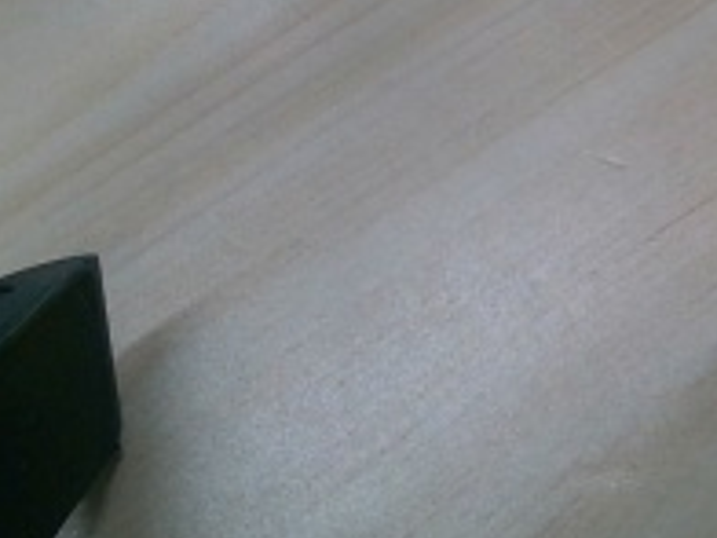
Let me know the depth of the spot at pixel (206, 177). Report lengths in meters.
roughly 0.150 meters

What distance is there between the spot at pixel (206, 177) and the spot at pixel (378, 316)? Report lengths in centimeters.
roughly 4.2 centimeters

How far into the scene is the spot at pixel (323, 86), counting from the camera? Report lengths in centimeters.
roughly 15.6 centimeters

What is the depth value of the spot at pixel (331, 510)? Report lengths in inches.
roughly 5.0 inches

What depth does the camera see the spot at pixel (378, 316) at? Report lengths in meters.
roughly 0.139 meters

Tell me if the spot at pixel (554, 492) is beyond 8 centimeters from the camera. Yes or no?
yes

